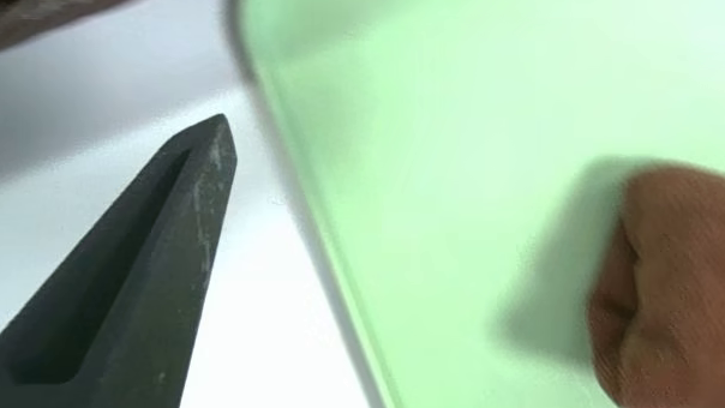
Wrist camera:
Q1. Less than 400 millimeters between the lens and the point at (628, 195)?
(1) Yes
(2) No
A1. (1) Yes

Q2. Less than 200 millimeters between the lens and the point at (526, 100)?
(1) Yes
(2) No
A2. (2) No

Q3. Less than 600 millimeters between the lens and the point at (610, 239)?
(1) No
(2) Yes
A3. (2) Yes

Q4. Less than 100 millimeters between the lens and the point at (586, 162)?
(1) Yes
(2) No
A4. (2) No

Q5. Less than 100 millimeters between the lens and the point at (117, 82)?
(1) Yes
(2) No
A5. (2) No

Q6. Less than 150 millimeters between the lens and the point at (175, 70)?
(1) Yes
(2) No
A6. (2) No

